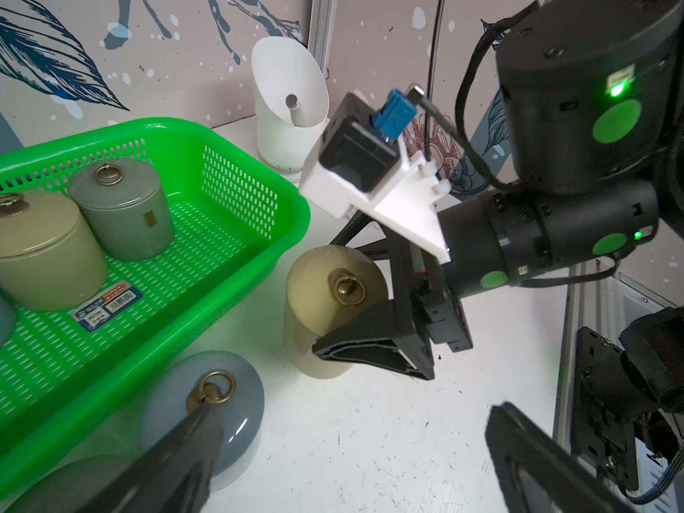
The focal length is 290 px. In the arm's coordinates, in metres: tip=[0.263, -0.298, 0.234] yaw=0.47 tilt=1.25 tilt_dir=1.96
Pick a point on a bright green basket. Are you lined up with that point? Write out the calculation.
Bright green basket: pixel (32, 401)
Spot straight below the gripper: (296, 499)
Gap right in the image ~ -0.234 m
Gap up in the image ~ 0.056 m
Image right, in the arm's axes = (cos(yaw), sin(yaw)) = (cos(0.47), sin(0.47)) = (0.892, 0.453)
Image up, in the arm's axes = (-sin(yaw), cos(yaw)) = (-0.453, 0.892)
Move = gap right * image right + gap up * image up = -0.234 * (0.892, 0.453) + 0.056 * (-0.453, 0.892) = (-0.234, -0.056) m
Goal = tip + move = (0.263, -0.298) + (-0.234, -0.056) = (0.029, -0.354) m
Distance to move = sqrt((-0.234)**2 + (-0.056)**2) = 0.241 m
Lined up (within 0.02 m)? 0.241 >= 0.02, so no
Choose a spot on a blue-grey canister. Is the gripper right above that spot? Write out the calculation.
Blue-grey canister: pixel (117, 193)
Spot straight below the gripper: (296, 499)
Gap right in the image ~ -0.220 m
Gap up in the image ~ 0.215 m
Image right, in the arm's axes = (cos(yaw), sin(yaw)) = (cos(0.47), sin(0.47)) = (0.892, 0.453)
Image up, in the arm's axes = (-sin(yaw), cos(yaw)) = (-0.453, 0.892)
Move = gap right * image right + gap up * image up = -0.220 * (0.892, 0.453) + 0.215 * (-0.453, 0.892) = (-0.294, 0.092) m
Goal = tip + move = (0.263, -0.298) + (-0.294, 0.092) = (-0.031, -0.206) m
Distance to move = sqrt((-0.294)**2 + 0.092**2) = 0.308 m
Lined up (within 0.02 m)? 0.308 >= 0.02, so no
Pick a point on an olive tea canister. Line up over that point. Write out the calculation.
Olive tea canister: pixel (23, 236)
Spot straight below the gripper: (296, 499)
Gap right in the image ~ -0.256 m
Gap up in the image ~ 0.147 m
Image right, in the arm's axes = (cos(yaw), sin(yaw)) = (cos(0.47), sin(0.47)) = (0.892, 0.453)
Image up, in the arm's axes = (-sin(yaw), cos(yaw)) = (-0.453, 0.892)
Move = gap right * image right + gap up * image up = -0.256 * (0.892, 0.453) + 0.147 * (-0.453, 0.892) = (-0.295, 0.015) m
Goal = tip + move = (0.263, -0.298) + (-0.295, 0.015) = (-0.032, -0.283) m
Distance to move = sqrt((-0.295)**2 + 0.015**2) = 0.295 m
Lined up to begin with (within 0.02 m)? 0.295 >= 0.02, so no
